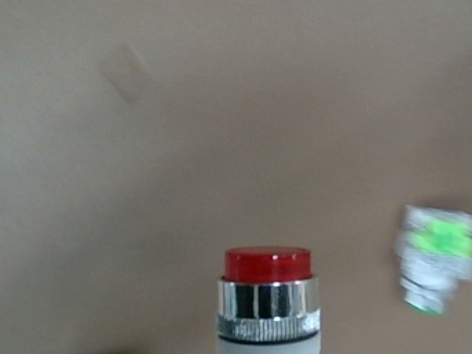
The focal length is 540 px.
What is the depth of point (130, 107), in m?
0.31
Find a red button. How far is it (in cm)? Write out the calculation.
Location: (253, 264)
Edge pixels: (226, 264), (310, 264)
Apparent span = 310 − 226 = 84 px
Actual span ≈ 2.3 cm
Depth = focal length × actual span ÷ apparent span = 540 × 2.3 ÷ 84 = 14.8 cm
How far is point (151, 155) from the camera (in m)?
0.32
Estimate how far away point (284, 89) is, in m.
0.30
